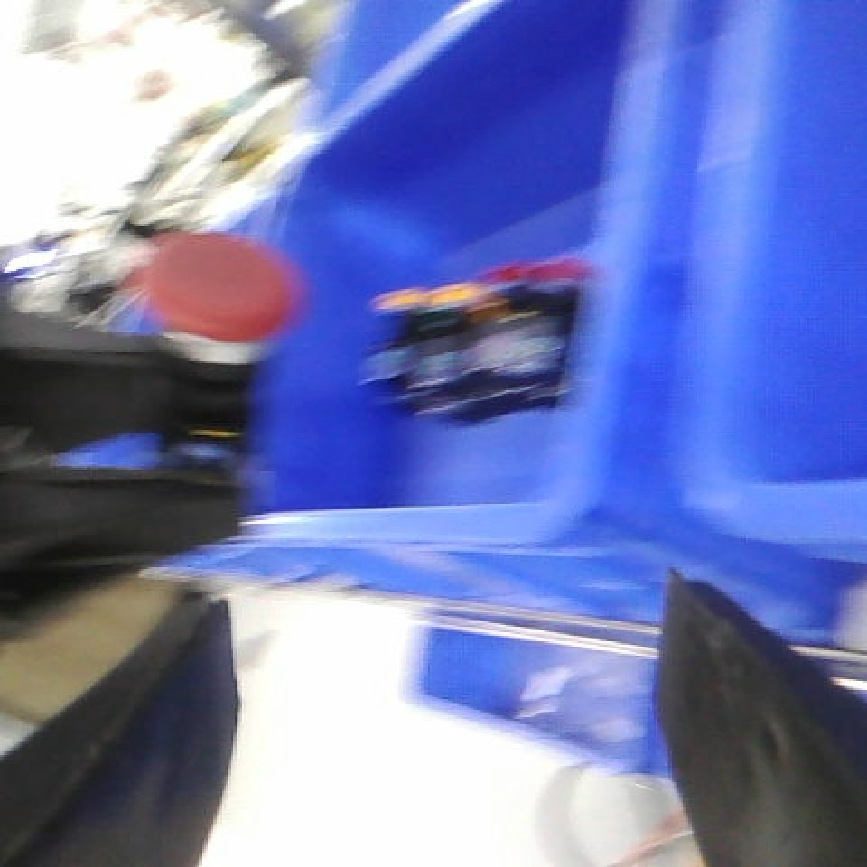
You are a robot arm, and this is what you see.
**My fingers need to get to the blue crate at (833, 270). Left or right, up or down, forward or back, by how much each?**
12.7 cm right, 1.2 cm up, 19.2 cm forward

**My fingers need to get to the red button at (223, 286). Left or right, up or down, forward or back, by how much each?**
5.1 cm left, 2.6 cm up, 10.4 cm forward

